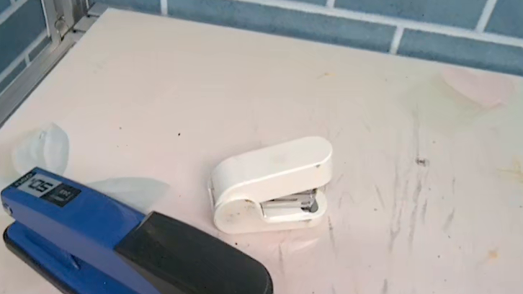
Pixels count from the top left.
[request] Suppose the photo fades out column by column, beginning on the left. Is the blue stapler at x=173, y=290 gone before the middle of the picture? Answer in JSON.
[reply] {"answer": "yes"}
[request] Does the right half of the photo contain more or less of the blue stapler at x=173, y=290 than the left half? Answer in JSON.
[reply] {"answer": "less"}
